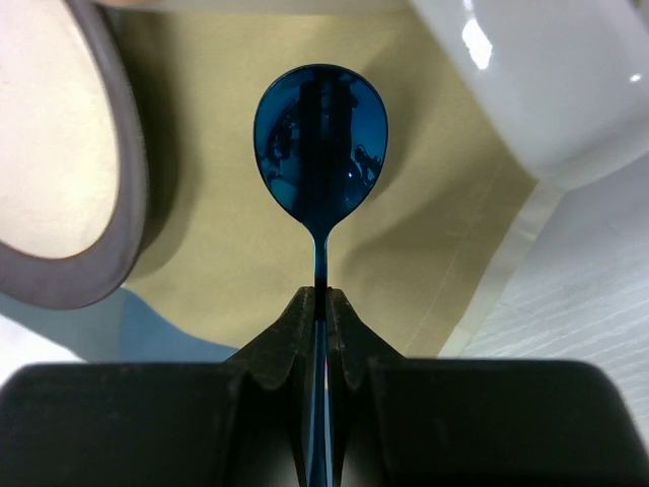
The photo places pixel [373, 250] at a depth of 16.4 cm.
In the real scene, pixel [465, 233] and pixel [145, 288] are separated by 17.7 cm, point to point.
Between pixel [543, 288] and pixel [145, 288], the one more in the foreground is pixel [543, 288].
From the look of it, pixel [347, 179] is 12.2 cm from the camera.
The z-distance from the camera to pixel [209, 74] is 15.9 cm.
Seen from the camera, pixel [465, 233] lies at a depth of 14.7 cm.
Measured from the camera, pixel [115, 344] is 26.8 cm away.
